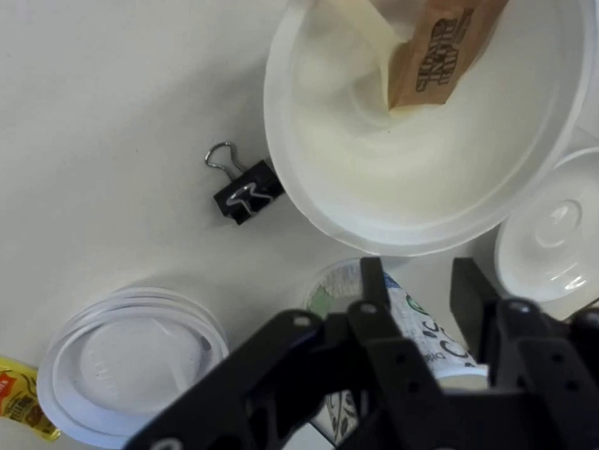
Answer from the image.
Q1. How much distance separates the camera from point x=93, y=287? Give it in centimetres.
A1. 25.1 centimetres

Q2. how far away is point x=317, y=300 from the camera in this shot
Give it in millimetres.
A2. 281 millimetres

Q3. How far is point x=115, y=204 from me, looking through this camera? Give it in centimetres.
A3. 23.2 centimetres

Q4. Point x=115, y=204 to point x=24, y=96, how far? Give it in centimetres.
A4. 5.9 centimetres

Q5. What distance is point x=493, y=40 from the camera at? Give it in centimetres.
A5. 22.1 centimetres

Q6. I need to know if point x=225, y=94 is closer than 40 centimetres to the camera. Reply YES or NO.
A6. YES

